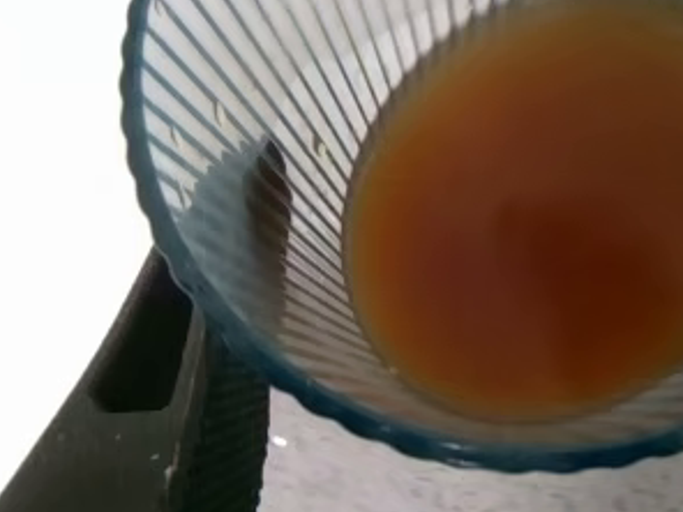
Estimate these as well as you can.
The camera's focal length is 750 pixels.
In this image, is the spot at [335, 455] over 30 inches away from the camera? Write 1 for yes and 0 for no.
0
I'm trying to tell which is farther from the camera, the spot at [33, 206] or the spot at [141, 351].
spot at [33, 206]
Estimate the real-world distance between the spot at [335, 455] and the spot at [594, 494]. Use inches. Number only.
6.0
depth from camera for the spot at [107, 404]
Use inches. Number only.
3.4
